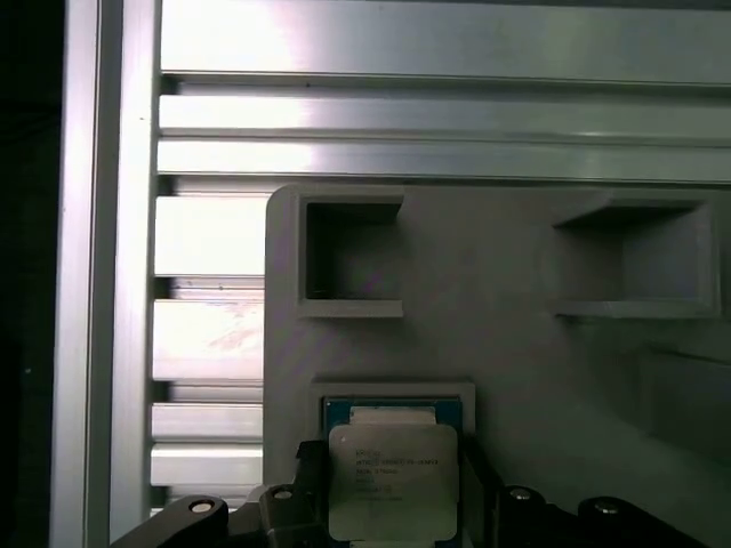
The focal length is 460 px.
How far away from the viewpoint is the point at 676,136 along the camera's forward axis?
18.0 cm

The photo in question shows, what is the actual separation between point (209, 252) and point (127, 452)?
0.08 meters

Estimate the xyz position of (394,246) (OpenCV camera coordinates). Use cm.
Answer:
(1.2, -1.2, 17.0)

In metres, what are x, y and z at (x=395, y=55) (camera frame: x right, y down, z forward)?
(0.013, -0.088, 0.179)

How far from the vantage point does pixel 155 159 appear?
7.00 inches

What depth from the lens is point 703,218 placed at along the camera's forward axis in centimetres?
13.3

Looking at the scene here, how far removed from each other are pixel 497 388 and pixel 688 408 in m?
0.06

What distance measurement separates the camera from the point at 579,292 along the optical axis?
171 mm

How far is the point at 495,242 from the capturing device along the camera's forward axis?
17.1cm

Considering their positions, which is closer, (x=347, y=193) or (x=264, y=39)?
(x=347, y=193)

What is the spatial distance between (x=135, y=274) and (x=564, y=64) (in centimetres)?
18.9

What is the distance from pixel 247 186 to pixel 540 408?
14.1 centimetres

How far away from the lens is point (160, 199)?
0.17 metres

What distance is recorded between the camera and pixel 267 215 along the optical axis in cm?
17.1

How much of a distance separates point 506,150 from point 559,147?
2.1 cm

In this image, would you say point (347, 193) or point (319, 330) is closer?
point (347, 193)

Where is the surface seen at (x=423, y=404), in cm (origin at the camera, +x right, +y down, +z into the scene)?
(2.1, 4.3, 15.5)

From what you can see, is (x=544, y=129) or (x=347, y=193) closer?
(x=347, y=193)

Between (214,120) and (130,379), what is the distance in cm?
10.6

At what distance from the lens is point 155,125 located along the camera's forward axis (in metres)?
0.18

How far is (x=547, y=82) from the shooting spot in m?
0.18
